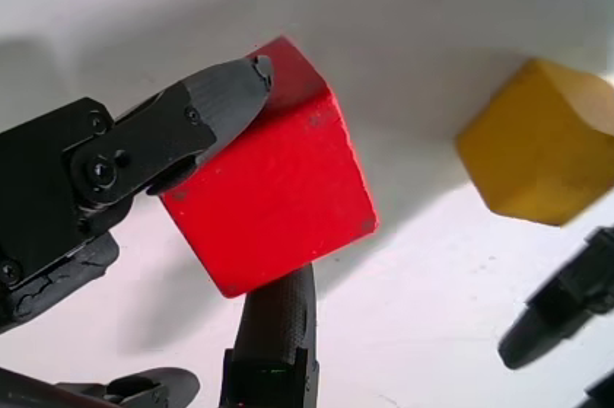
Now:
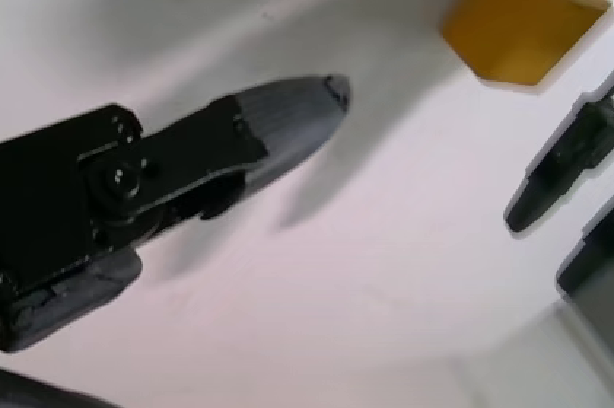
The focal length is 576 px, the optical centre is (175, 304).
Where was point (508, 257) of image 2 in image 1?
[542, 382]
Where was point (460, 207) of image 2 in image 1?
[483, 327]
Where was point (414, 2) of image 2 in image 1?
[424, 109]
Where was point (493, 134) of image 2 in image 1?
[524, 258]
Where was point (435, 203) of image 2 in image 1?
[452, 320]
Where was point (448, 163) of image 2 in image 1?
[468, 282]
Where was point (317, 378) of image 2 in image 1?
out of view
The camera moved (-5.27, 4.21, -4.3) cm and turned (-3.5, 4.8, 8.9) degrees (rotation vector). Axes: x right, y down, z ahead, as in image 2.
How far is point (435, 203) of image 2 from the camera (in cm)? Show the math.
Match in image 1: (452, 320)
Lens distortion: small
Corrected for the turn = (452, 320) rotated by (3.5, -4.8, -8.9) degrees = (392, 247)
Disparity in y = 247 - 203 = 44 px
Pixels from centre = 247 - 304 = -57 px
Depth = (focal length * move down - pixels from centre * move ahead) / disparity = (576 * 4.21 - (-57) * (-4.3)) / 44 = (2424.96 - 245.1) / 44 = 2179.86 / 44 = 49.5 cm
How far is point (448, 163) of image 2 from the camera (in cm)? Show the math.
Match in image 1: (468, 282)
Lens distortion: small
Corrected for the turn = (468, 282) rotated by (3.5, -4.8, -8.9) degrees = (402, 208)
Disparity in x = 402 - 448 = -46 px
Pixels from centre = 402 - 175 = 227 px
Depth = (focal length * move right - pixels from centre * move ahead) / disparity = (576 * (-5.27) - 227 * (-4.3)) / (-46) = (-3035.52 - (-976.1)) / (-46) = -2059.42 / (-46) = 44.8 cm
